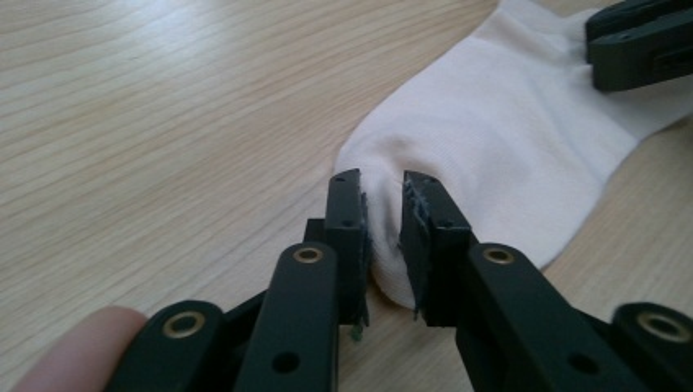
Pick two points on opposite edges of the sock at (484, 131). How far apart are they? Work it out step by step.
Physical size ≈ 8.1 cm
Opposite edges: (423, 70), (579, 226)
Size in pixels = √((579 − 423)² + (226 − 70)²) = 221 px
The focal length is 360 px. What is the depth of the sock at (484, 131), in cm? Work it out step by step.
Distance = focal length × physical size / size in pixels = 360 × 8.1 / 221 = 13.2 cm
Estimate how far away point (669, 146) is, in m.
0.15
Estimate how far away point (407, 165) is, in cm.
10.1
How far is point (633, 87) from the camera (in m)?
0.14
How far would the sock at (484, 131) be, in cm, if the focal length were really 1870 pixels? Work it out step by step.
Distance = focal length × physical size / size in pixels = 1870 × 8.1 / 221 = 68.5 cm
